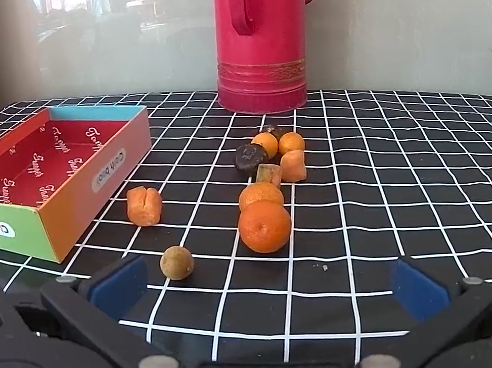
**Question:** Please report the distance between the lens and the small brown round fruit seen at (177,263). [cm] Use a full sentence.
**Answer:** The distance between the lens and the small brown round fruit seen at (177,263) is 25.3cm.

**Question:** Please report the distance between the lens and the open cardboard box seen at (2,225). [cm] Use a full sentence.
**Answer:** The distance between the lens and the open cardboard box seen at (2,225) is 25.9cm.

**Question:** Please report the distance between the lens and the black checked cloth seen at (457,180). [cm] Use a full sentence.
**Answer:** The distance between the lens and the black checked cloth seen at (457,180) is 38.2cm.

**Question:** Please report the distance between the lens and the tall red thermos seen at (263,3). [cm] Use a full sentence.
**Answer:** The distance between the lens and the tall red thermos seen at (263,3) is 48.6cm.

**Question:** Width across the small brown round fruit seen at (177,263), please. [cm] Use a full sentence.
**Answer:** The span of the small brown round fruit seen at (177,263) from edge to edge is 2.5cm.

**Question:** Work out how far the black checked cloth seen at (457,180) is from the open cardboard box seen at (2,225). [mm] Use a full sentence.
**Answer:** The distance of the black checked cloth seen at (457,180) from the open cardboard box seen at (2,225) is about 455mm.

